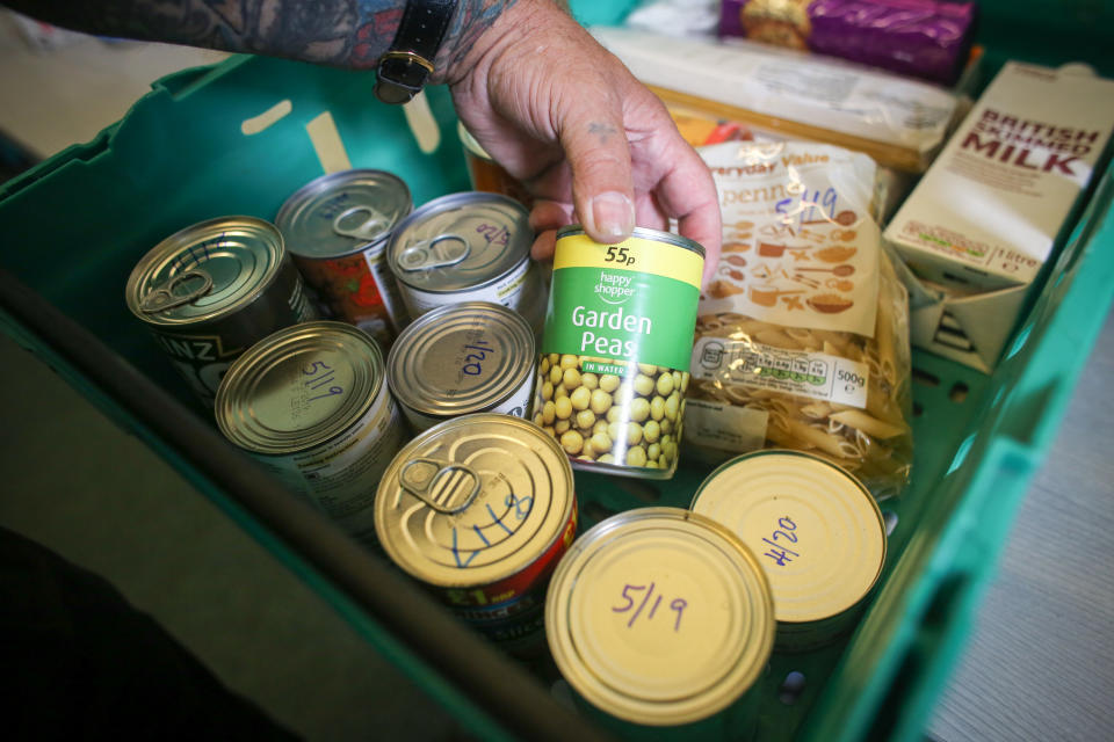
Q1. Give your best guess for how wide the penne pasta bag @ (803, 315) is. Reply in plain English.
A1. I'd estimate 11.2 centimeters.

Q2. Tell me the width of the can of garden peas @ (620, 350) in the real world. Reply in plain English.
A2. About 6.3 centimeters across.

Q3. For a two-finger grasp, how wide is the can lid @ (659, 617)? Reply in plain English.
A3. Close to 7.7 centimeters.

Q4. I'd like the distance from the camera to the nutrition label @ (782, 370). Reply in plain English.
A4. Estimated at 40.2 centimeters.

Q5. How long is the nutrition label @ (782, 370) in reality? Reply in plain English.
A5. I make the nutrition label @ (782, 370) about 8.9 centimeters.

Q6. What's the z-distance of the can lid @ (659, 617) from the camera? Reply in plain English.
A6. It's roughly 28.4 centimeters from the lens.

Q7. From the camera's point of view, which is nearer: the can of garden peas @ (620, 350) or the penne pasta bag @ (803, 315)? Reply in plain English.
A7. The can of garden peas is nearer.

